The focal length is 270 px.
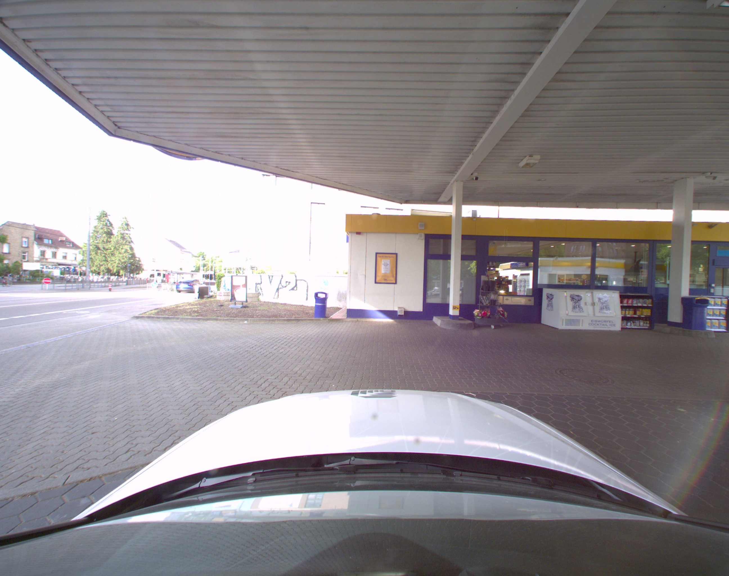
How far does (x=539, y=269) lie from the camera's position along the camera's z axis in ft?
32.3

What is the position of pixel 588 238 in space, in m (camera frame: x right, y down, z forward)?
(7.34, -1.57, 9.13)

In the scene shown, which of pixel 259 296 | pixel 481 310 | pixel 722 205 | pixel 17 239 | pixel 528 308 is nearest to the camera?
pixel 481 310

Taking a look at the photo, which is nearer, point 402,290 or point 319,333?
point 319,333

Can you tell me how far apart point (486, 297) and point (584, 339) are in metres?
2.58

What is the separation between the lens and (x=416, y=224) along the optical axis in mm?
9183

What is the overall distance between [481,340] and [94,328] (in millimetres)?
12132

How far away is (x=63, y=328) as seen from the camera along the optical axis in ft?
30.0

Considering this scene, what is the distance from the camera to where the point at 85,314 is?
12943mm

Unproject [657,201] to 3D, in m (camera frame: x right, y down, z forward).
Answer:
(10.88, -3.18, 10.31)

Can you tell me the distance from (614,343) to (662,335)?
2.34 m

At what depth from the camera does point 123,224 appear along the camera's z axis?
64452 millimetres

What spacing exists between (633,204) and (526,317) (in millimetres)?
6568

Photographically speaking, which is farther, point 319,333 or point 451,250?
point 451,250

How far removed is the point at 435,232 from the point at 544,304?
4.28 metres

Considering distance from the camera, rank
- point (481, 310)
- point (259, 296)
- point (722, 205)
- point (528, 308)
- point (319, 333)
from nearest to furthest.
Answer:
1. point (319, 333)
2. point (481, 310)
3. point (528, 308)
4. point (722, 205)
5. point (259, 296)

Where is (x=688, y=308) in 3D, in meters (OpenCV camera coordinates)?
(9.22, 0.64, 7.88)

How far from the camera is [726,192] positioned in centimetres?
932

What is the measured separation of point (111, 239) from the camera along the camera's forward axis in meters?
63.3

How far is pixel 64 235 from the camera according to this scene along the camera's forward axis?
71.5m

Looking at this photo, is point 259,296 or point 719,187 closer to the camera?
point 719,187

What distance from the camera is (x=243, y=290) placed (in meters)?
13.0

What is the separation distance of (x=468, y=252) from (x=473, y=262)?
348mm
